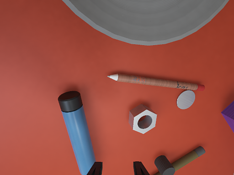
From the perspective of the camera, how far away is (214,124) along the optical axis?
0.208 metres

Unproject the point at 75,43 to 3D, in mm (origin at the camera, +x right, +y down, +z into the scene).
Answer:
(-34, -36, 124)

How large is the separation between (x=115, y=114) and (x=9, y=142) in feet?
0.335

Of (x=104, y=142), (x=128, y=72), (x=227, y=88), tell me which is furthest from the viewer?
(x=227, y=88)

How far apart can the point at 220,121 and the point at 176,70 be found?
0.385 feet

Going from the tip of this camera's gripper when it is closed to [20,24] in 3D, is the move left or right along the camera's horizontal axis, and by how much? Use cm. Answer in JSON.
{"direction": "left", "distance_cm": 7.1}

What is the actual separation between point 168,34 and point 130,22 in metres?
0.032

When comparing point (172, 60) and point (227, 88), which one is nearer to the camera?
point (172, 60)

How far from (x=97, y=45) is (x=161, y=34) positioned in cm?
5.4

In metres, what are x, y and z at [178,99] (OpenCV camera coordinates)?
(0.071, 0.014, 0.172)

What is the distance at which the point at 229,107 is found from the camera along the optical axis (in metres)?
0.199

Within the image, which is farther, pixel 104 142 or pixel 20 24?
pixel 104 142

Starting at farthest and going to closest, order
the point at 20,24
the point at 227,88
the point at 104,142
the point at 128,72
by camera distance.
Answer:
the point at 227,88
the point at 104,142
the point at 128,72
the point at 20,24

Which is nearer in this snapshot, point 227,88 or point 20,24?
point 20,24

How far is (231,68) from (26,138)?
237 mm

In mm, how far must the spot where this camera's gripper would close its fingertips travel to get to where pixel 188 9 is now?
134

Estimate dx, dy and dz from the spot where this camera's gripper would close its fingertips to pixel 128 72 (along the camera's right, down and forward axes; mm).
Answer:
(10, -70, 37)

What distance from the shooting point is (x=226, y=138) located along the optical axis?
0.227 metres

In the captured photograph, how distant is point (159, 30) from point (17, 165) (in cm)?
18.3

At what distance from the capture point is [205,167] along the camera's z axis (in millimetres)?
240

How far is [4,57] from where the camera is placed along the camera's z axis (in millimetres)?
113

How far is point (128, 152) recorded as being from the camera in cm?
18.2

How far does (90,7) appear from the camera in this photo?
100 mm

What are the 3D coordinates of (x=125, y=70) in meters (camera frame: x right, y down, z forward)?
(0.009, -0.016, 0.144)

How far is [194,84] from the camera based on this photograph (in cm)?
16.6

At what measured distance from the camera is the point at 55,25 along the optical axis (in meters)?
0.115
